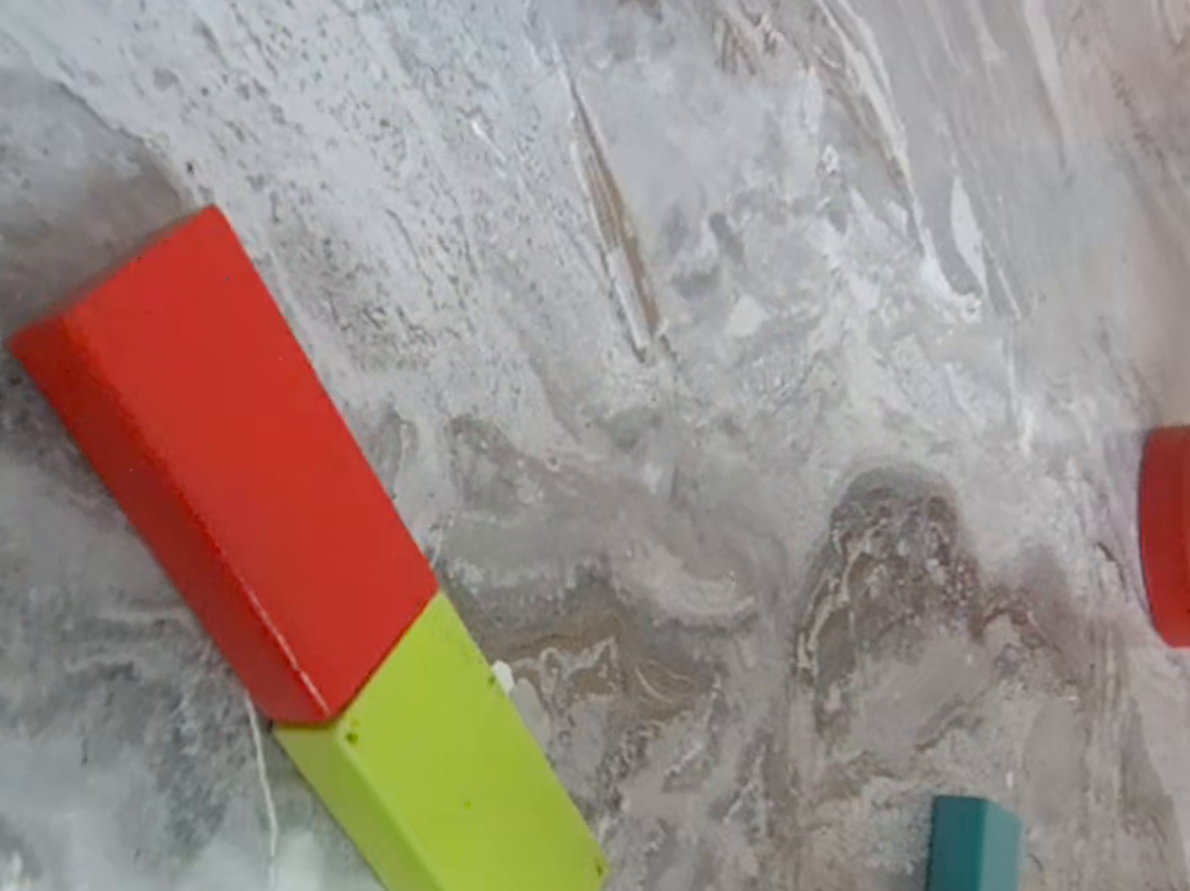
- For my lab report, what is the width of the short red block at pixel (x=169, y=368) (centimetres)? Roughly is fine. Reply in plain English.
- Looks like 3 cm.
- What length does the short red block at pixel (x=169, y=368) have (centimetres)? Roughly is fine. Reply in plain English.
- close to 6 cm
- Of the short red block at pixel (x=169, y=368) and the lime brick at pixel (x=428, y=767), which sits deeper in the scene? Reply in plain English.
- The more distant is the lime brick.
